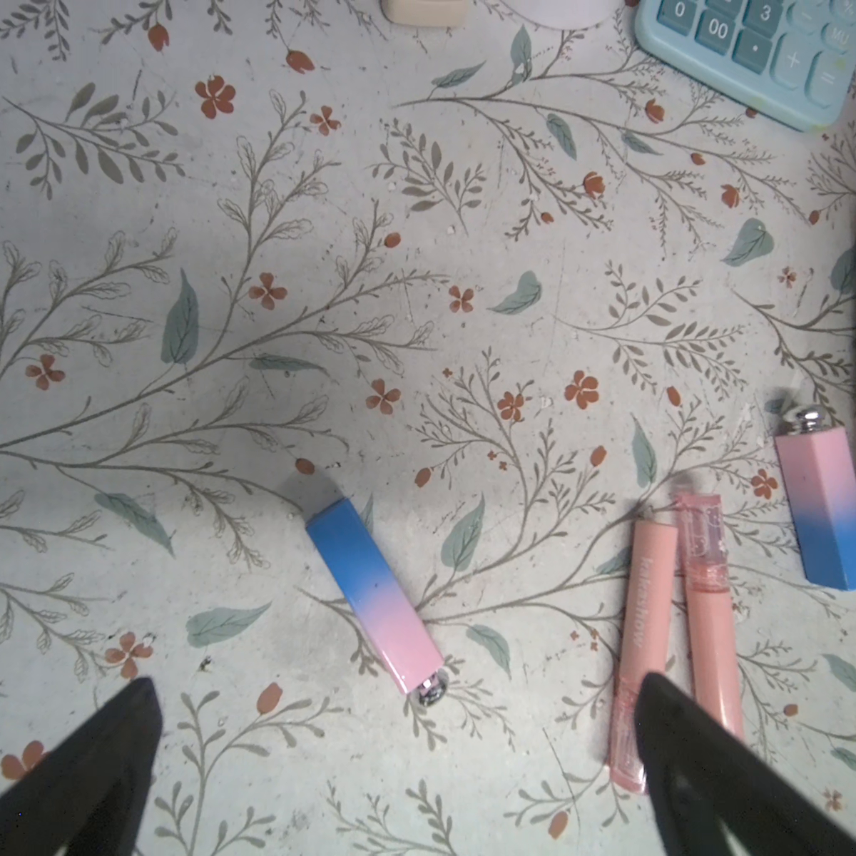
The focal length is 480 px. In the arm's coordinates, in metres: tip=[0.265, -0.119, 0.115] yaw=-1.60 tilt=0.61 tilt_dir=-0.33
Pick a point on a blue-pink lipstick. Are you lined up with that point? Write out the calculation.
Blue-pink lipstick: pixel (374, 597)
Where the gripper would land if it went straight down: (348, 604)
Gap right in the image ~ 0.009 m
Gap up in the image ~ 0.001 m
Image right, in the arm's axes = (cos(yaw), sin(yaw)) = (cos(-1.60), sin(-1.60)) = (-0.029, -1.000)
Image up, in the arm's axes = (-sin(yaw), cos(yaw)) = (1.000, -0.029)
Move = gap right * image right + gap up * image up = 0.009 * (-0.029, -1.000) + 0.001 * (1.000, -0.029) = (0.001, -0.009) m
New position = tip + move = (0.265, -0.119) + (0.001, -0.009) = (0.266, -0.128) m
Distance to move = sqrt(0.001**2 + (-0.009)**2) = 0.009 m
Lined up (within 0.02 m)? 0.009 < 0.02, so yes
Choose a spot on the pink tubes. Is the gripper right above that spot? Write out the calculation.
Pink tubes: pixel (648, 614)
Where the gripper would land if it went straight down: (348, 604)
Gap right in the image ~ 0.126 m
Gap up in the image ~ -0.011 m
Image right, in the arm's axes = (cos(yaw), sin(yaw)) = (cos(-1.60), sin(-1.60)) = (-0.029, -1.000)
Image up, in the arm's axes = (-sin(yaw), cos(yaw)) = (1.000, -0.029)
Move = gap right * image right + gap up * image up = 0.126 * (-0.029, -1.000) + (-0.011) * (1.000, -0.029) = (-0.015, -0.126) m
New position = tip + move = (0.265, -0.119) + (-0.015, -0.126) = (0.250, -0.245) m
Distance to move = sqrt((-0.015)**2 + (-0.126)**2) = 0.127 m
Lined up (within 0.02 m)? 0.127 >= 0.02, so no
